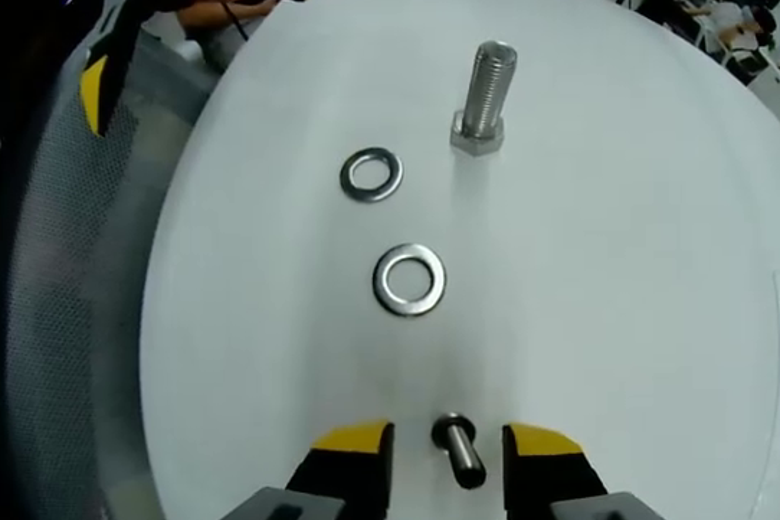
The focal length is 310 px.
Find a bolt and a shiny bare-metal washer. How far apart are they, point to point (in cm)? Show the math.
Bolt: pixel (477, 131), depth ≈ 15.2 cm
Shiny bare-metal washer: pixel (410, 251), depth ≈ 15.1 cm
Offset across the image ≈ 7.7 cm
Depth offset = 15.2 - 15.1 = 0.1 cm
Straight-line distance = √(offset across the image² + depth offset²) = √(7.7² + 0.1²) = 7.7 cm
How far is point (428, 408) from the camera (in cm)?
13.9
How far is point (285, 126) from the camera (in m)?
0.17
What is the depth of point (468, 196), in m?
0.16
